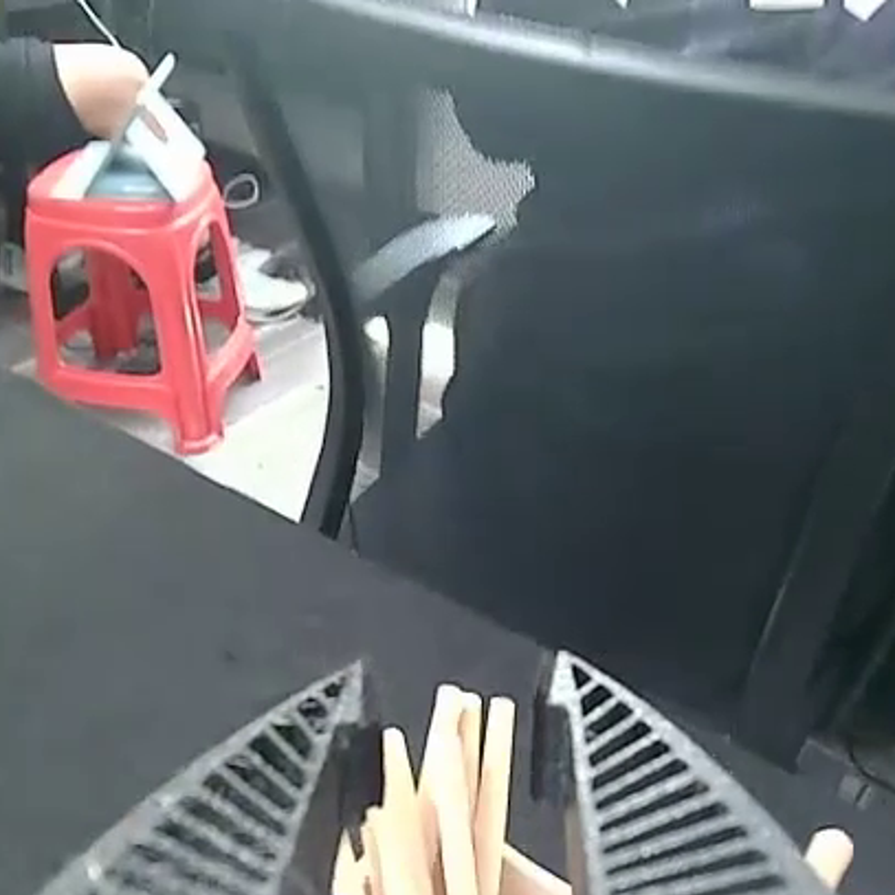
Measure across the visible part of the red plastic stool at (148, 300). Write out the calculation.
Actual size ≈ 26.5 cm
Edges: (31, 314), (239, 291)
Apparent size = √((239 - 31)² + (314 - 291)²) = 209 px
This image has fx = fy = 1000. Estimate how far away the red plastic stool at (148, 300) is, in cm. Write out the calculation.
Distance from the camera = focal length × actual size / apparent size = 1000 × 26.5 / 209 = 126.8 cm
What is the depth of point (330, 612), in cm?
44.7
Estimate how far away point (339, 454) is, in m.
0.703
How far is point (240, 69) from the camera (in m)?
0.543
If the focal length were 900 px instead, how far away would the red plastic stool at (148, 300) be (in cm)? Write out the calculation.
Distance from the camera = focal length × actual size / apparent size = 900 × 26.5 / 209 = 114.1 cm
